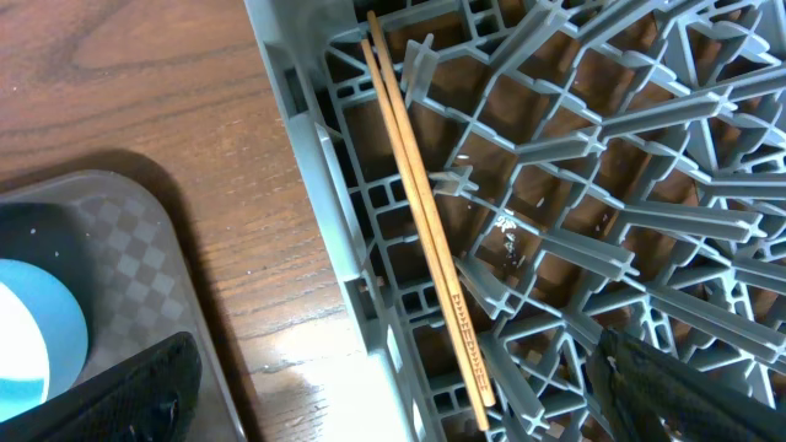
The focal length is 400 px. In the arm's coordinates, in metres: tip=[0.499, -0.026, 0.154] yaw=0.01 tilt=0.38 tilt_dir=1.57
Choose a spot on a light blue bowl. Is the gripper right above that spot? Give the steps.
Light blue bowl: at (42, 318)
Where the gripper would land: (389, 264)
Error right in the picture ≈ -0.192 m
Error up in the picture ≈ -0.028 m
Picture right, in the arm's axes = (cos(yaw), sin(yaw)) = (cos(0.01), sin(0.01)) = (1.000, 0.010)
Picture up, in the arm's axes = (-sin(yaw), cos(yaw)) = (-0.010, 1.000)
Move = error right · picture right + error up · picture up = -0.192 · (1.000, 0.010) + (-0.028) · (-0.010, 1.000) = (-0.192, -0.030) m
New position = tip + move = (0.499, -0.026) + (-0.192, -0.030) = (0.307, -0.056) m
Length of the move = √((-0.192)² + (-0.030)²) = 0.194 m
Lined up (within 0.02 m)? 0.194 ≥ 0.02, so no
